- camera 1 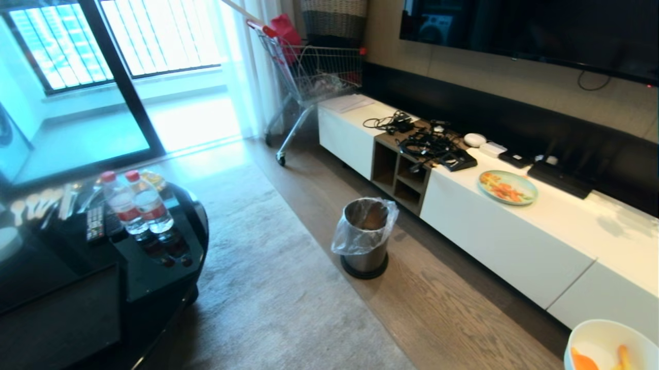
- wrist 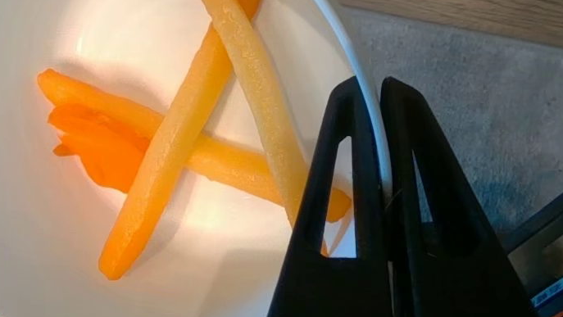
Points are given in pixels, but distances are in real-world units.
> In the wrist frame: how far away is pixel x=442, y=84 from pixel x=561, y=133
6.8 in
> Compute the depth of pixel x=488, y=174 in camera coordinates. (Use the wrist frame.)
28.5 in
